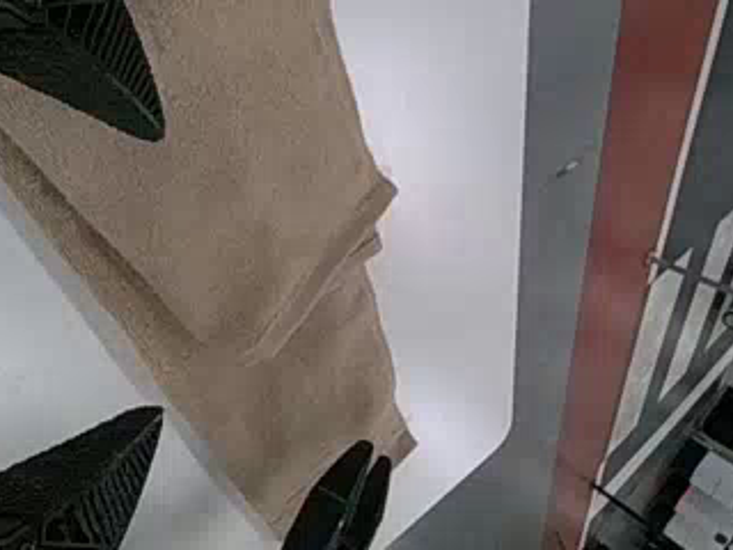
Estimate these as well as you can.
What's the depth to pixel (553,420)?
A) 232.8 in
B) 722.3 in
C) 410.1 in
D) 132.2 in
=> D) 132.2 in
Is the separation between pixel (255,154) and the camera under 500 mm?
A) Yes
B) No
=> A) Yes
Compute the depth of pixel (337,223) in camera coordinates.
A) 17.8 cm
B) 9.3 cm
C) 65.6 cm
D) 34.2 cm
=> D) 34.2 cm
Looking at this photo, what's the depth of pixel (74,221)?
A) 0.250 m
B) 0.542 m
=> A) 0.250 m
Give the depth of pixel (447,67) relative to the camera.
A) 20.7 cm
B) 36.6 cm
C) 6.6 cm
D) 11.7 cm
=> B) 36.6 cm
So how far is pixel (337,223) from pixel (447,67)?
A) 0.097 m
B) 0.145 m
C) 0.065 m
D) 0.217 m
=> B) 0.145 m
